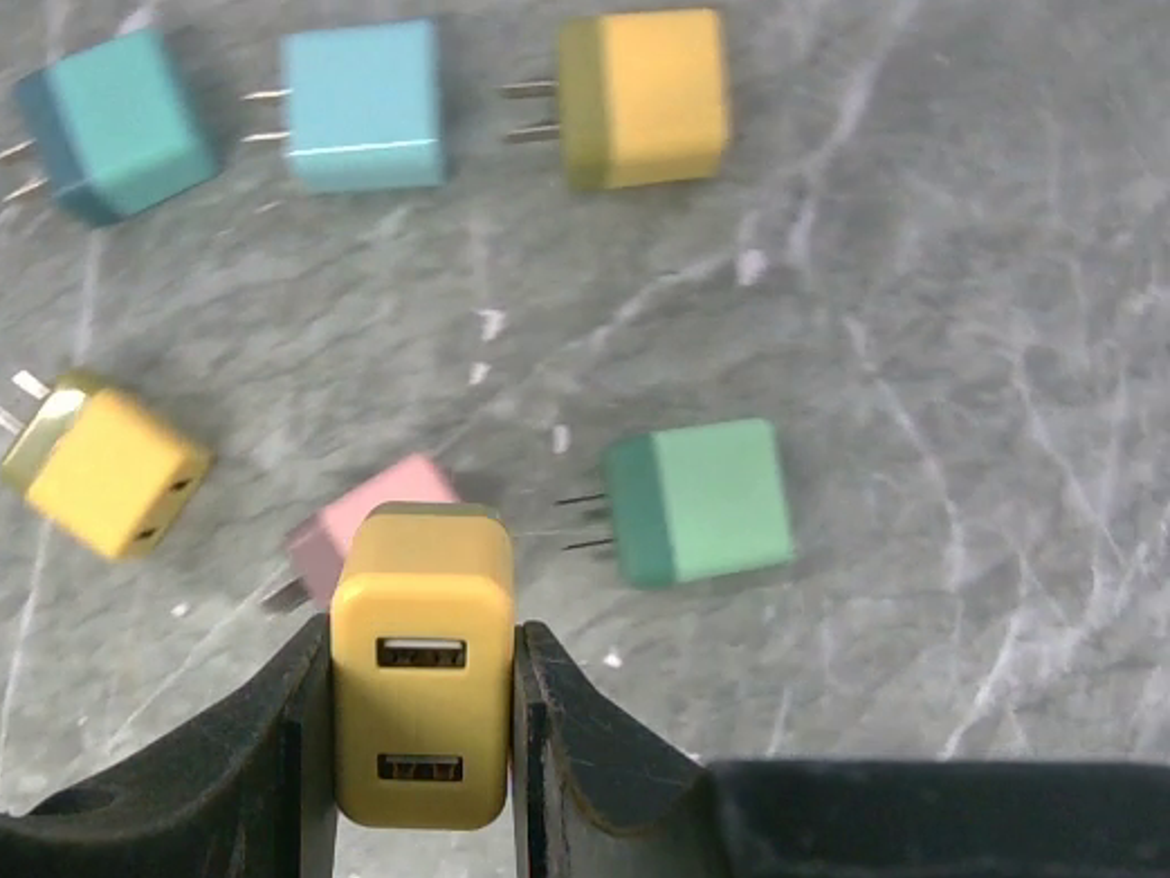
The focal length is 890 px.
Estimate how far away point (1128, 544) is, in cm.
25.0
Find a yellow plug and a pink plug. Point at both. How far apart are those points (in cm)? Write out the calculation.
Yellow plug: pixel (423, 605), depth ≈ 12.8 cm
Pink plug: pixel (320, 542), depth ≈ 22.8 cm
Gap in the image plane ≈ 3.3 cm
Depth gap = 22.8 - 12.8 = 10.0 cm
Total distance = √(gap in the image plane² + depth gap²) = √(3.3² + 10.0²) = 10.5 cm
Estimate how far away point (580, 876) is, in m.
0.074
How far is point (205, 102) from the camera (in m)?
0.275
